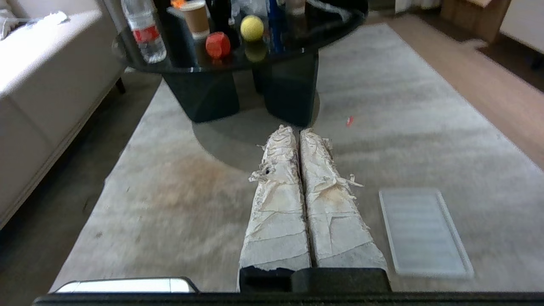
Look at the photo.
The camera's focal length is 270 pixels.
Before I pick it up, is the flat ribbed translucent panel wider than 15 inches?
nope

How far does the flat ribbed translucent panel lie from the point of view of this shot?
About 30.1 inches from the camera.

